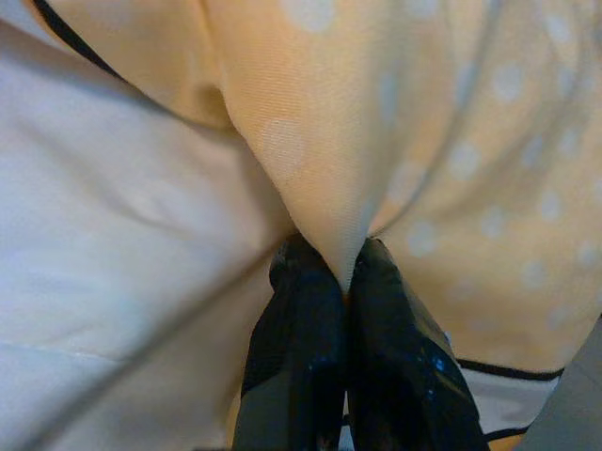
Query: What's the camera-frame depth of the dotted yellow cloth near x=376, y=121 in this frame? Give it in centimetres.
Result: 6.8 cm.
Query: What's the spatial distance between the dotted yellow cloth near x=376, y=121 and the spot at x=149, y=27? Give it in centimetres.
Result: 4.1 cm.
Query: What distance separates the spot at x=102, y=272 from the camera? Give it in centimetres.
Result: 7.8 cm.
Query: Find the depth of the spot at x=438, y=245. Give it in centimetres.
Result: 10.4 cm.
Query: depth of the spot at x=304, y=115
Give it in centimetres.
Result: 6.2 cm.
